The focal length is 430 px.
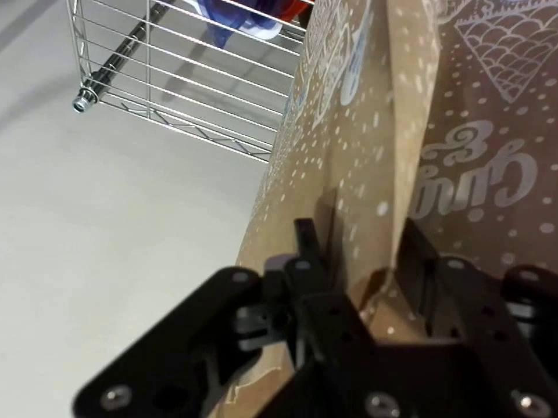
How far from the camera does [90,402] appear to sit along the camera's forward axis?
0.077 metres

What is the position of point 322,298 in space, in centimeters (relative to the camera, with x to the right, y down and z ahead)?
(1.1, 2.2, 10.3)

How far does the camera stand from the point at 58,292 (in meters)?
0.574

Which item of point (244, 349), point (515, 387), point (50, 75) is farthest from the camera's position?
point (50, 75)

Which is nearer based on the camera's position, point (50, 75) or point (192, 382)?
point (192, 382)

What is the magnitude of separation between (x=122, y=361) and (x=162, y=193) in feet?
2.051

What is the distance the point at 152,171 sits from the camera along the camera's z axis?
2.329ft

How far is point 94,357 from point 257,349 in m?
0.497

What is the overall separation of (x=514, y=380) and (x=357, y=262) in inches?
2.82

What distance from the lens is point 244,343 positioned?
0.119 metres

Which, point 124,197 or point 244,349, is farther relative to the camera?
point 124,197

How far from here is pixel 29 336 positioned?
0.538 metres

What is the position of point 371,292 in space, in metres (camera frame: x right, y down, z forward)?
(0.030, 0.027, 0.138)

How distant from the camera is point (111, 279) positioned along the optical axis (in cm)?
59.6

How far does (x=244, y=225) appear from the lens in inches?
26.91

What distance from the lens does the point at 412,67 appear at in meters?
0.156

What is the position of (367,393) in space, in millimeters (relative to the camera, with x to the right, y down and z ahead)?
(15, 31, 71)

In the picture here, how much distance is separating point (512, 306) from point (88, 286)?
1.891ft

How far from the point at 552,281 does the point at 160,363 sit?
10.5 centimetres

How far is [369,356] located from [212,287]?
5.0cm

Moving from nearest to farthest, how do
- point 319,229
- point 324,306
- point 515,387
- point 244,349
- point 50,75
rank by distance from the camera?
point 515,387 < point 324,306 < point 244,349 < point 319,229 < point 50,75

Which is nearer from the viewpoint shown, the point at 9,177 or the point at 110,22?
the point at 9,177

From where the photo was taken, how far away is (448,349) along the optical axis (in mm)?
94
